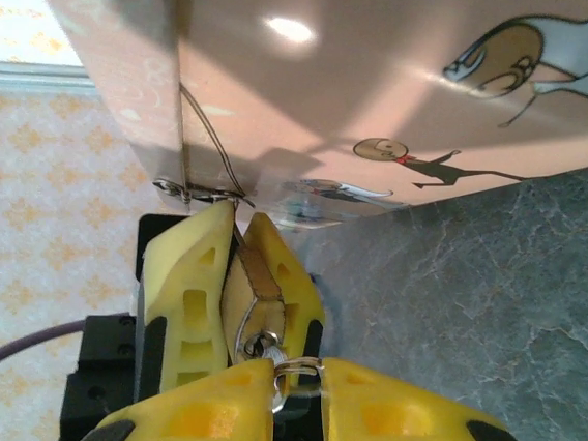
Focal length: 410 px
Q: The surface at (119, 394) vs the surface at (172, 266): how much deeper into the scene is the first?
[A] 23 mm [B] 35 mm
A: [B]
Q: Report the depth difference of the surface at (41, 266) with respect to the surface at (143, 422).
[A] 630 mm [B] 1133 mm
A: [A]
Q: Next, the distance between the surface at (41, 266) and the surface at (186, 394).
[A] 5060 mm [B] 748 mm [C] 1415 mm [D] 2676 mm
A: [B]
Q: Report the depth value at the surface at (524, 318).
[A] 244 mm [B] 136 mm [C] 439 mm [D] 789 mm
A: [B]
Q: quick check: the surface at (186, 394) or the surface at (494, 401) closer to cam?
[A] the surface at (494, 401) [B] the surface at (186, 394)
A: [B]
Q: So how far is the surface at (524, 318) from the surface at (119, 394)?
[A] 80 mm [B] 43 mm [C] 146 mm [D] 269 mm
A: [C]
